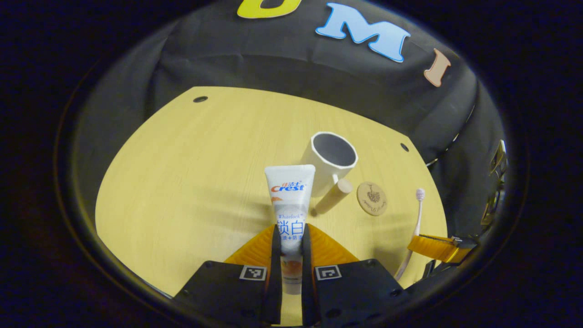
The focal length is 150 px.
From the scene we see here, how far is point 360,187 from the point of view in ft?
0.899

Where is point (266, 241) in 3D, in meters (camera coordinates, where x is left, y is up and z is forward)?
(0.021, -0.071, 0.107)

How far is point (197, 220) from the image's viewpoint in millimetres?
174

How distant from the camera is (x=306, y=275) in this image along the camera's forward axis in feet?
0.215

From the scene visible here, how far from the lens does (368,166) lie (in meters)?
0.327

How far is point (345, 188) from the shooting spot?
0.161 m

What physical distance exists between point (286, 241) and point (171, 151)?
0.311m

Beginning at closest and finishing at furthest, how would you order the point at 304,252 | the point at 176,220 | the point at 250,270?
1. the point at 250,270
2. the point at 304,252
3. the point at 176,220

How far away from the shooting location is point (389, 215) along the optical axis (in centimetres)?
24.6

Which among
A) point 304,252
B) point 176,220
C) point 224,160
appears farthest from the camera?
point 224,160

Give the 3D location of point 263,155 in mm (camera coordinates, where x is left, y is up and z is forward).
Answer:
(53, 26, 278)

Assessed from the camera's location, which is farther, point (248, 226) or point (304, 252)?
point (248, 226)

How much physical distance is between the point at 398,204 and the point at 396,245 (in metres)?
0.111

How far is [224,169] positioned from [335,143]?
19.9 cm

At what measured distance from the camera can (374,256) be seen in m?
0.185

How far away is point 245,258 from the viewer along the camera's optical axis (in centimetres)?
8.1

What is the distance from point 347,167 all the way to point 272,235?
0.438 feet

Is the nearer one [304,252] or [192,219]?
[304,252]

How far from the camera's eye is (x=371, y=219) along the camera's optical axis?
0.773 feet

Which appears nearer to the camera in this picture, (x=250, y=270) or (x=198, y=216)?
(x=250, y=270)

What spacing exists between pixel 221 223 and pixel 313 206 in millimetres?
149

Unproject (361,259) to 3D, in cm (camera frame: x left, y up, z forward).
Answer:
(-12.1, -17.9, 18.0)

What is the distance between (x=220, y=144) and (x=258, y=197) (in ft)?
0.502
